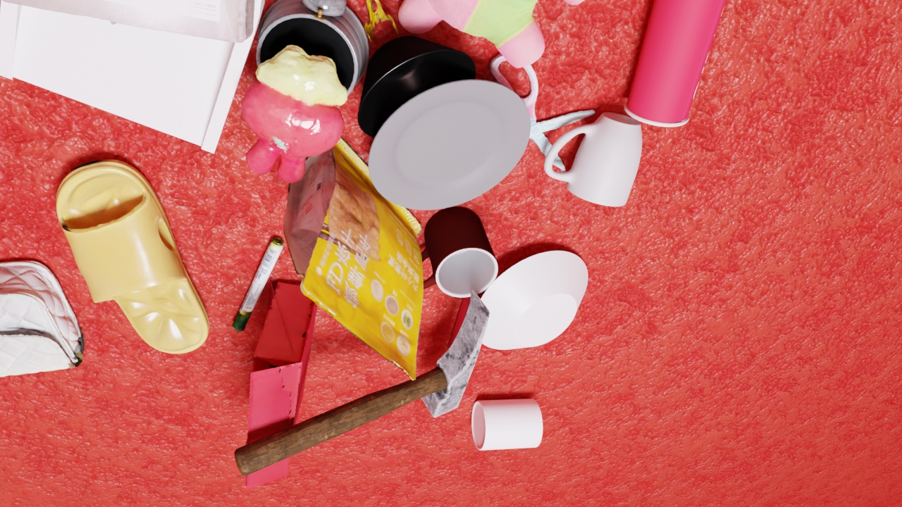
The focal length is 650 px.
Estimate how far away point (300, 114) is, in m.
0.57
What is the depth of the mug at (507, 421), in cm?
101.0
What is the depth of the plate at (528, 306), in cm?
85.3
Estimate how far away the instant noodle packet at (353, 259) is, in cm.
65.7
